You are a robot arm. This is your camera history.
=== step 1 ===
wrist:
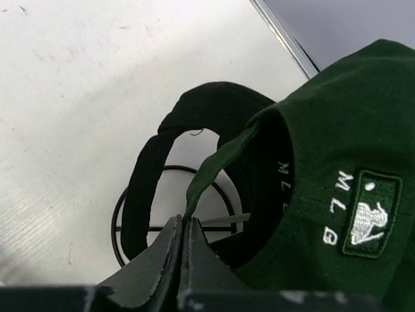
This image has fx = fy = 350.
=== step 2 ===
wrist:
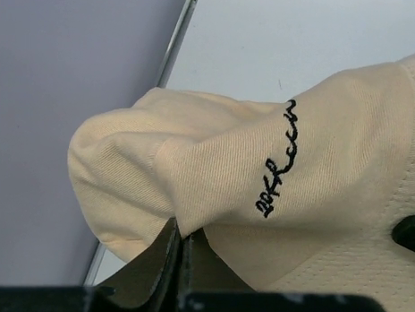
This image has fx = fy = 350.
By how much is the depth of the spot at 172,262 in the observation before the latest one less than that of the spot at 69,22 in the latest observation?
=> 14 in
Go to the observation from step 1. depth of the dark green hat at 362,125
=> 6 in
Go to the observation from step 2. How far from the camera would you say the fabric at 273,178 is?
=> 5 in
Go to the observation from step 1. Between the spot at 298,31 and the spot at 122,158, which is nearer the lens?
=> the spot at 122,158
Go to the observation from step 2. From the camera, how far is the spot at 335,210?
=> 5 in
